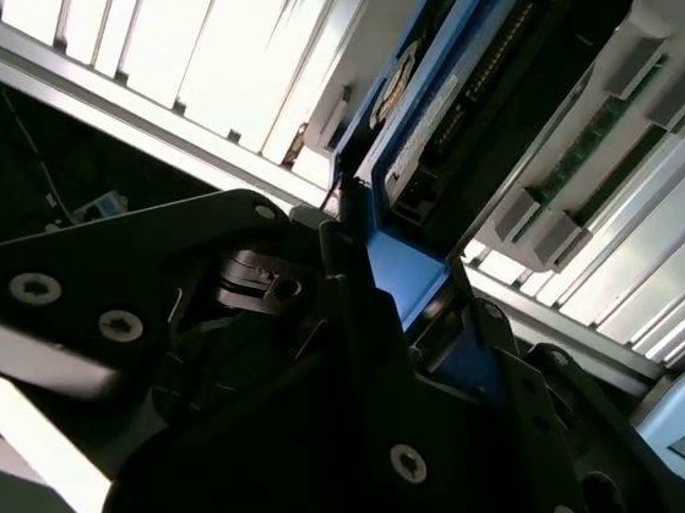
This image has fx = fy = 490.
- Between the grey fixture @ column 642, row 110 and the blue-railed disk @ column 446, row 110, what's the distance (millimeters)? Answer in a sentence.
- The distance separating the grey fixture @ column 642, row 110 and the blue-railed disk @ column 446, row 110 is roughly 243 mm.
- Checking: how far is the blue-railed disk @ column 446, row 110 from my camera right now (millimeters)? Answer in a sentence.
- In this image, the depth of the blue-railed disk @ column 446, row 110 is roughly 123 mm.
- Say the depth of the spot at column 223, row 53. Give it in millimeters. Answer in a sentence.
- From where the picture was taken, the spot at column 223, row 53 is about 300 mm away.
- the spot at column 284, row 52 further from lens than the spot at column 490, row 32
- yep
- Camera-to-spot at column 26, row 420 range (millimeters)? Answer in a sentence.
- In camera coordinates, the spot at column 26, row 420 has a depth of 64 mm.
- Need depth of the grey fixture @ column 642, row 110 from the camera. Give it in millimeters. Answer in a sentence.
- The distance from the camera to the grey fixture @ column 642, row 110 is 298 mm.
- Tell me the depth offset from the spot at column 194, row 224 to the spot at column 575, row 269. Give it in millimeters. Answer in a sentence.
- Behind the spot at column 194, row 224, at a greater camera distance, sits the spot at column 575, row 269, by 270 mm.
